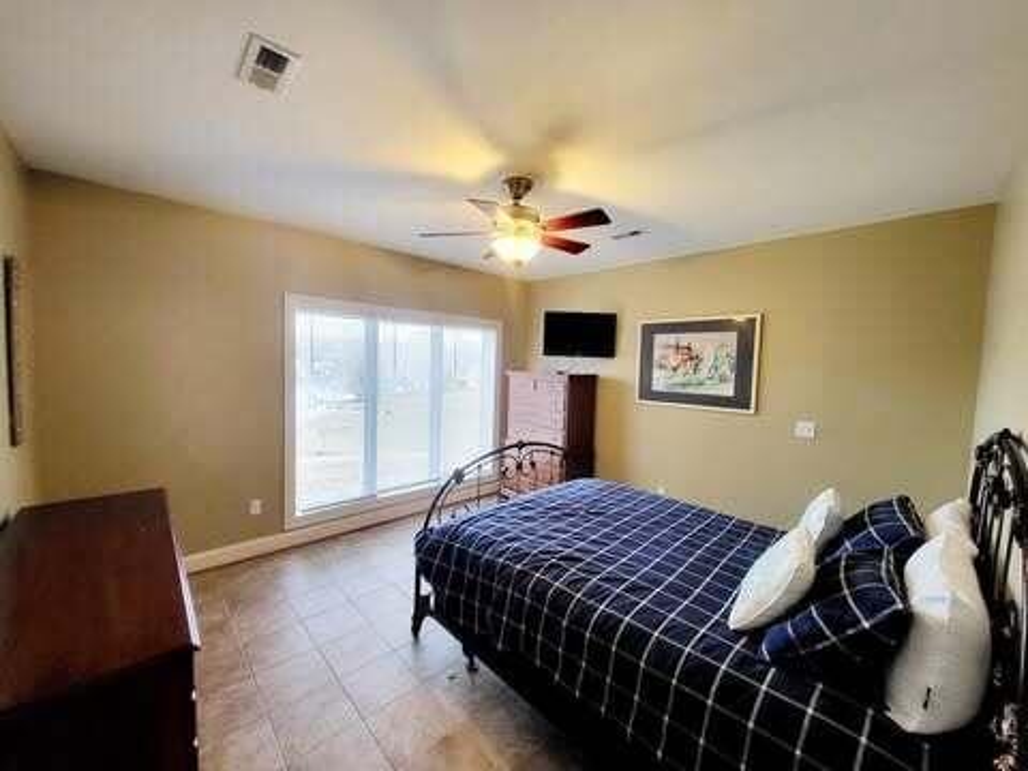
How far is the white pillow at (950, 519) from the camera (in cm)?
172.7
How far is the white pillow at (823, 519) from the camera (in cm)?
190.7
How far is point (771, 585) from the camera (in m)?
1.461
